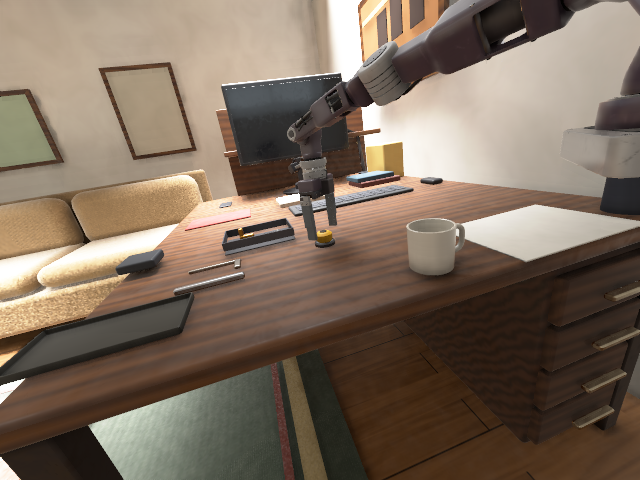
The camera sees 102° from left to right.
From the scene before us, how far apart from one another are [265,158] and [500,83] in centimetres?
125.5

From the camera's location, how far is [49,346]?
1.544 feet

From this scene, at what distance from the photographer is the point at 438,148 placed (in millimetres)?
1575

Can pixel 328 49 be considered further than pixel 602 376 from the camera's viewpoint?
Yes

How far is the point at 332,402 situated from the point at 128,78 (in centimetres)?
349.2

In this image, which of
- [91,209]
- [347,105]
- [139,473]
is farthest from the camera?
[91,209]

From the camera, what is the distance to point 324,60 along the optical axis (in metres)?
2.978

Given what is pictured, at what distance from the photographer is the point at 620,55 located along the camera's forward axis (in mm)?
772

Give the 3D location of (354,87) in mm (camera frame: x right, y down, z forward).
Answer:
(62, -272, 462)

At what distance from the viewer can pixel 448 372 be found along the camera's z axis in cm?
113.5

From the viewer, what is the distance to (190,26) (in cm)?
272.2

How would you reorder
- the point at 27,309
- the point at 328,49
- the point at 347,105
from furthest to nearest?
the point at 328,49
the point at 27,309
the point at 347,105

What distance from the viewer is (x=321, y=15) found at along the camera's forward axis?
9.081 feet

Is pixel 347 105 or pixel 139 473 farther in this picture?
pixel 139 473

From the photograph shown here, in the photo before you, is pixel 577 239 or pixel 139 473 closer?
pixel 577 239

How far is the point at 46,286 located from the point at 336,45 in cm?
314.4

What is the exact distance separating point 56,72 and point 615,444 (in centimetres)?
454.2

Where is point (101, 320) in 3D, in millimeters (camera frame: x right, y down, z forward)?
(-445, 164, 528)

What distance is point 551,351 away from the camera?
64.6cm

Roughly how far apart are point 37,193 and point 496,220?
13.477 ft

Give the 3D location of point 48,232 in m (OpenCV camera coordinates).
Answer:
(-2.286, -0.063, 2.181)

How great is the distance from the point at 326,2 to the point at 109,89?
2.371 metres

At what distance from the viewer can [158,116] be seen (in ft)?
9.316
